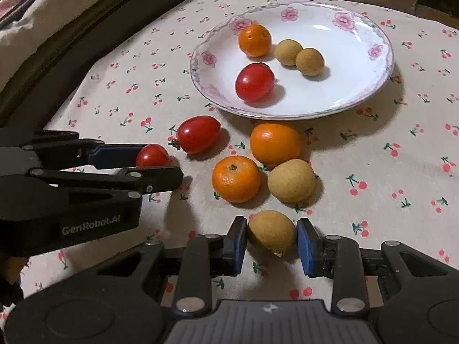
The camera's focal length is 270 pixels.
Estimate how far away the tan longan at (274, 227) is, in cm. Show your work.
True span ≈ 2.0 cm
Opposite edges: (264, 248), (282, 213)
Span in pixels = √((282 - 264)² + (248 - 213)²) = 39 px
Depth = focal length · true span / span in pixels = 270 · 2.0 / 39 = 13.8 cm
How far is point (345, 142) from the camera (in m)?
0.205
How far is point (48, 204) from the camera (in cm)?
9.1
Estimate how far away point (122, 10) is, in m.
0.327
